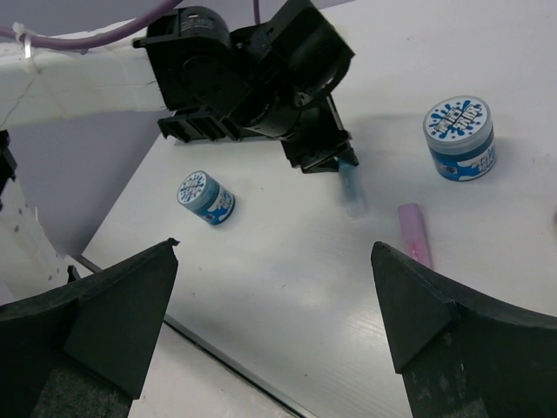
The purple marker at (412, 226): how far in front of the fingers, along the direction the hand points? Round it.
0.14m
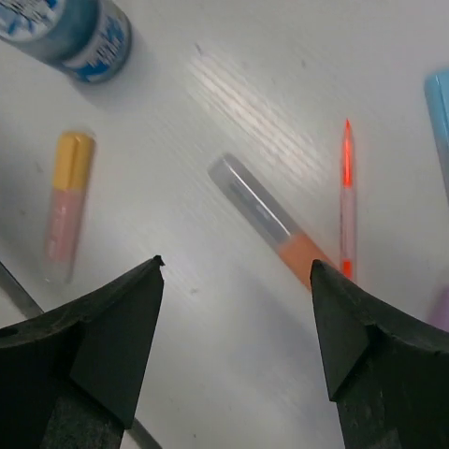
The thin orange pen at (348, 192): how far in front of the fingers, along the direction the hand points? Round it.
0.09m
